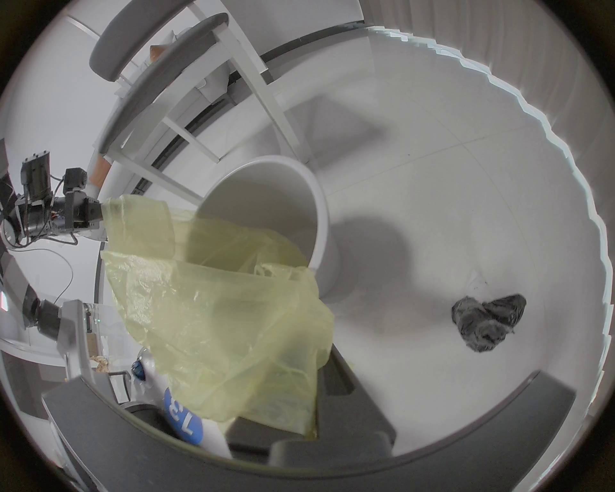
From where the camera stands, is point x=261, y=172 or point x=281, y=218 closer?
Point x=261, y=172

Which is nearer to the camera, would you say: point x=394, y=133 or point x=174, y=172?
Point x=394, y=133

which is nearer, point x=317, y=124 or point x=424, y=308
Point x=424, y=308

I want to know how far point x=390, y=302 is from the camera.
312 millimetres

